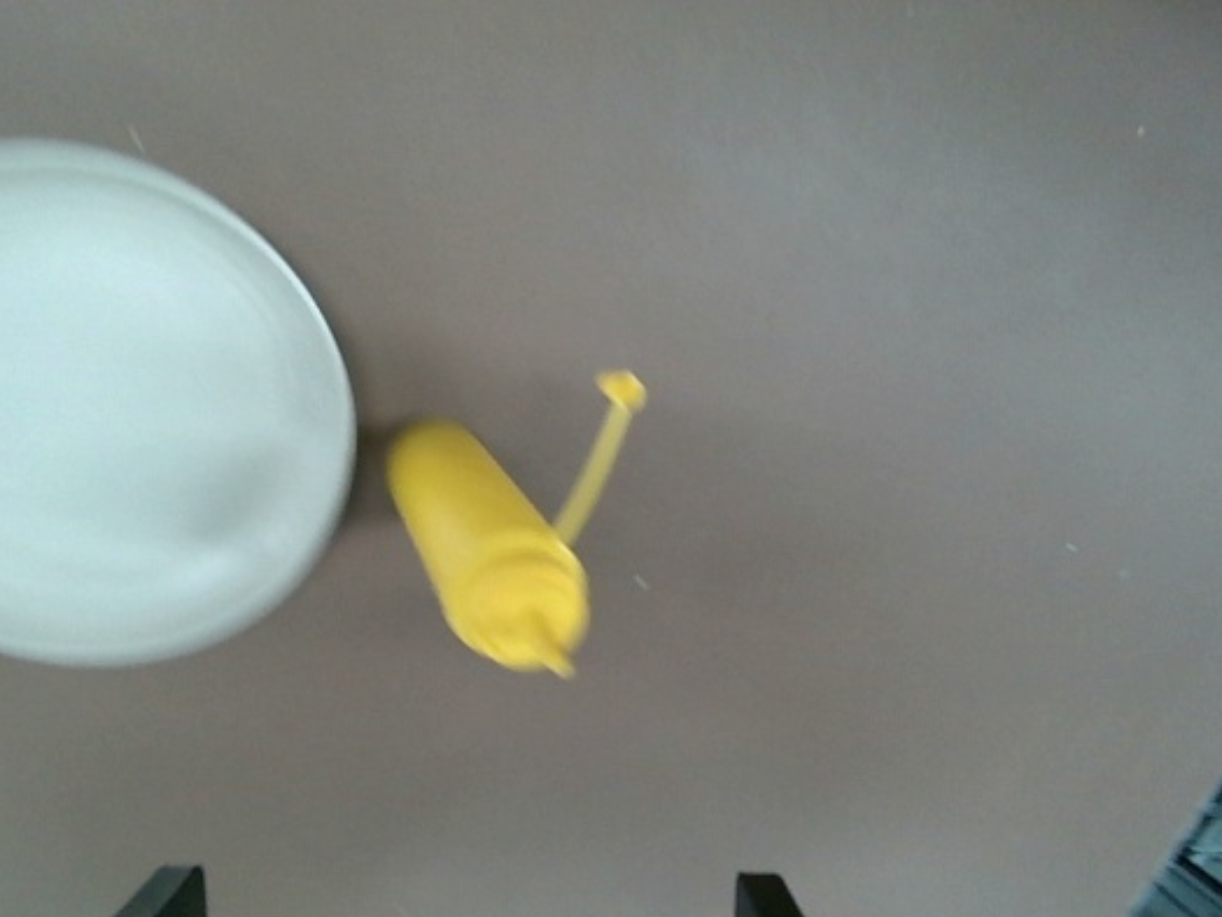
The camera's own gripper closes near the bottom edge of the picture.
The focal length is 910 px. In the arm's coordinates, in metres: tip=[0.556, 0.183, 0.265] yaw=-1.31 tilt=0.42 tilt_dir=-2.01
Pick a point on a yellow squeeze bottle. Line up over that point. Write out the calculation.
Yellow squeeze bottle: at (504, 572)
Spot straight below the gripper: (313, 494)
Error right in the picture ≈ 0.051 m
Error up in the picture ≈ 0.000 m
Picture right, in the arm's axes = (cos(yaw), sin(yaw)) = (cos(-1.31), sin(-1.31)) = (0.258, -0.966)
Picture up, in the arm's axes = (-sin(yaw), cos(yaw)) = (0.966, 0.258)
Move = error right * picture right + error up * picture up = 0.051 * (0.258, -0.966) + 0.000 * (0.966, 0.258) = (0.013, -0.049) m
New position = tip + move = (0.556, 0.183) + (0.013, -0.049) = (0.569, 0.134) m
Length of the move = sqrt(0.013^2 + (-0.049)^2) = 0.051 m
Already lined up (within 0.02 m)? 0.051 >= 0.02, so no
